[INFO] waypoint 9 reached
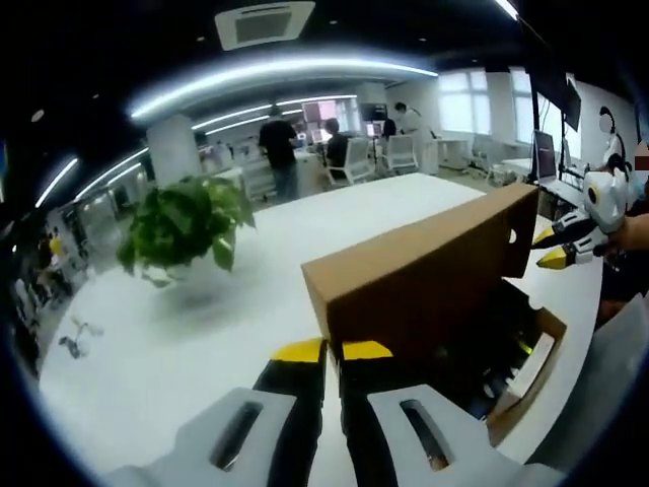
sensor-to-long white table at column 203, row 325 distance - 0.39 m
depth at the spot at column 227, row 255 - 0.39 m
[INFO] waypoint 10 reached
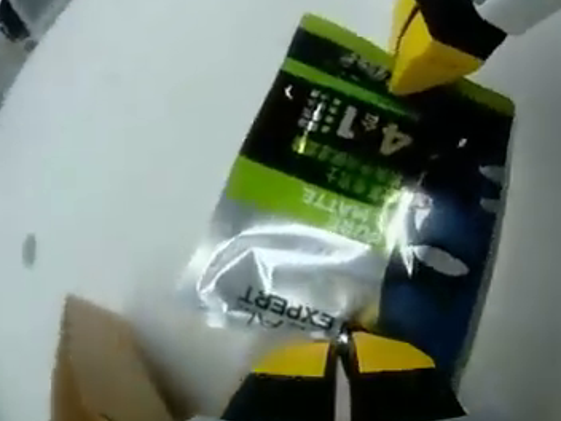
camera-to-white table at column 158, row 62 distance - 0.30 m
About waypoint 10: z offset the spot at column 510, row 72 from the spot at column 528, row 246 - 0.03 m
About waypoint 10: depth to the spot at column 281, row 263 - 0.14 m
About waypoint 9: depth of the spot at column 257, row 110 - 4.53 m
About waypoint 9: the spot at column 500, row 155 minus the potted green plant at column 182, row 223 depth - 2.83 m
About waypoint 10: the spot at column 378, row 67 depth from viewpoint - 0.14 m
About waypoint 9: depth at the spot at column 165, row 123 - 3.36 m
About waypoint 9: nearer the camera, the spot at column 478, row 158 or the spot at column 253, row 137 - the spot at column 478, row 158
